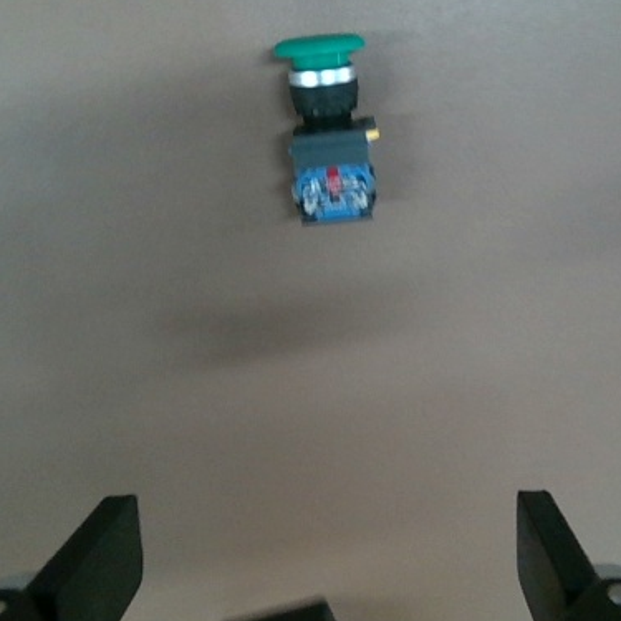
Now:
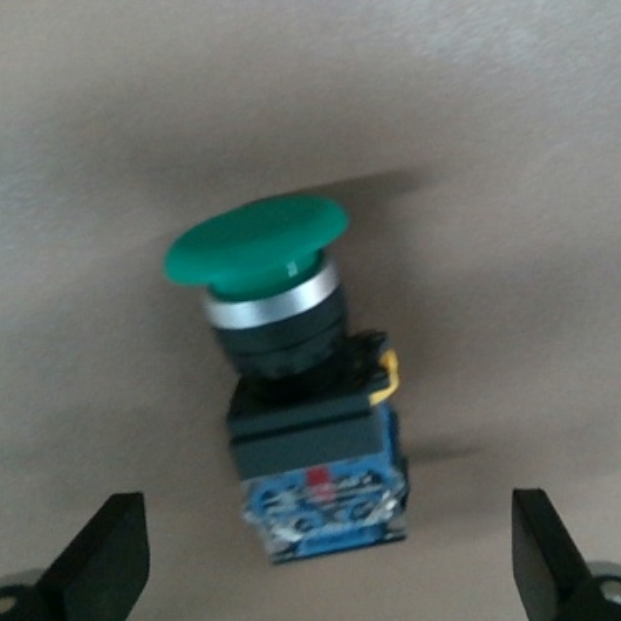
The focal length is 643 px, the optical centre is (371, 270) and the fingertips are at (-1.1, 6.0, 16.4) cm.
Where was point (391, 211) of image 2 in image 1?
[386, 51]
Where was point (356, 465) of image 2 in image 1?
[352, 169]
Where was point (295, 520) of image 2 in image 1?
[318, 198]
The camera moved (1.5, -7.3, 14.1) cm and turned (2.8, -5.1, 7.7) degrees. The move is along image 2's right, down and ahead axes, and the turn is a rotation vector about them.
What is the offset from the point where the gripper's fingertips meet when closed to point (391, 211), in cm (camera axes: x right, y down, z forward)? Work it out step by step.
Same point in image 1: (386, 51)
Lens distortion: small
With the camera's turn undone = (386, 51) rotated by (-2.8, 5.1, -7.7) degrees = (416, 81)
Shift in y = 81 − 211 = -130 px
Pixels from centre = 81 − 270 = -189 px
Depth = (focal length × move down − pixels from centre × move ahead) ÷ shift = (643 × (-7.3) − (-189) × 14.1) ÷ (-130) = (-4693.9 − (-2664.9)) ÷ (-130) = -2029 ÷ (-130) = 15.6 cm
Right of the camera = (x − centre x) × depth ÷ focal length = (391 − 371) × 15.6 ÷ 643 = 0.5 cm
Down from the camera = (y − centre y) × depth ÷ focal length = (211 − 270) × 15.6 ÷ 643 = -1.4 cm
Offset = (right, down, depth) − fingertips = (0.5, -1.4, 15.6) − (-1.1, 6.0, 16.4) = (1.6, -7.4, -0.8) cm
Would the fingertips close on that exact spot? no
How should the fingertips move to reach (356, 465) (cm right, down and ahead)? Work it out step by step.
Same point in image 1: (352, 169)
Lens distortion: small
With the camera's turn undone = (352, 169) rotated by (-2.8, 5.1, -7.7) degrees = (398, 200)
Shift in y = 200 − 465 = -265 px
Pixels from centre = 200 − 270 = -70 px
Depth = (focal length × move down − pixels from centre × move ahead) ÷ shift = (643 × (-7.3) − (-70) × 14.1) ÷ (-265) = (-4693.9 − (-987)) ÷ (-265) = -3706.9 ÷ (-265) = 14.0 cm
Right of the camera = (x − centre x) × depth ÷ focal length = (356 − 371) × 14.0 ÷ 643 = -0.3 cm
Down from the camera = (y − centre y) × depth ÷ focal length = (465 − 270) × 14.0 ÷ 643 = 4.2 cm
Offset = (right, down, depth) − fingertips = (-0.3, 4.2, 14.0) − (-1.1, 6.0, 16.4) = (0.8, -1.8, -2.4) cm
Would the fingertips close on that exact spot? no
